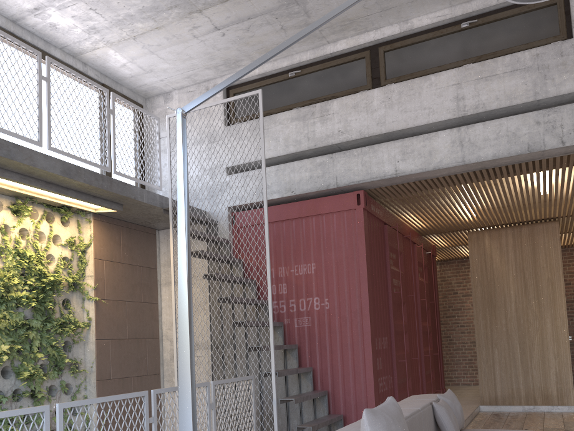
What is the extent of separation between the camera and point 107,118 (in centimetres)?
627

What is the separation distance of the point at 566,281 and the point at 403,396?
711 centimetres

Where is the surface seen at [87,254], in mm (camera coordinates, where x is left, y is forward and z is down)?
(2496, 6848, 489)

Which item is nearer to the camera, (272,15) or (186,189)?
(186,189)

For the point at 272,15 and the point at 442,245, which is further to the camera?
the point at 442,245

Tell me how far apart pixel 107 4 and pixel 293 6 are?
6.72 ft

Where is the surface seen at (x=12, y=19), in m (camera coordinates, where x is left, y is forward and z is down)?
(3.09, 6.57, -2.18)

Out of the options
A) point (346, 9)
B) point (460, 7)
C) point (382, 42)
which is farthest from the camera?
point (382, 42)

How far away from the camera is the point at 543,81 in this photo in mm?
6176

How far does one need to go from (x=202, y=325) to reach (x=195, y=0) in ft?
13.0

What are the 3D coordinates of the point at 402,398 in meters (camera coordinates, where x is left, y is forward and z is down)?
(-1.63, 7.42, 2.56)

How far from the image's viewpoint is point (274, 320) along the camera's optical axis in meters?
7.13

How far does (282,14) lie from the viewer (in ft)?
22.2

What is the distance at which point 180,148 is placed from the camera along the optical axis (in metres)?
3.27

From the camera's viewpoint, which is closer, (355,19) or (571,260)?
(355,19)

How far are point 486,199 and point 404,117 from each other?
2190 mm

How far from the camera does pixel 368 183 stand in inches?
272

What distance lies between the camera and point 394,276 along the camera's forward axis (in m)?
7.82

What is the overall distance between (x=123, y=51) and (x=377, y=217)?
3882mm

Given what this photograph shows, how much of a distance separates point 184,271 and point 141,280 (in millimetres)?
4680

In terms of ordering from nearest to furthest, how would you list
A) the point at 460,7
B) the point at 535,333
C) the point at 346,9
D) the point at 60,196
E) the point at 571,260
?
the point at 346,9, the point at 60,196, the point at 460,7, the point at 535,333, the point at 571,260

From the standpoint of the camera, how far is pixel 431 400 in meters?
4.40

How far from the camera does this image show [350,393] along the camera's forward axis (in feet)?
21.3
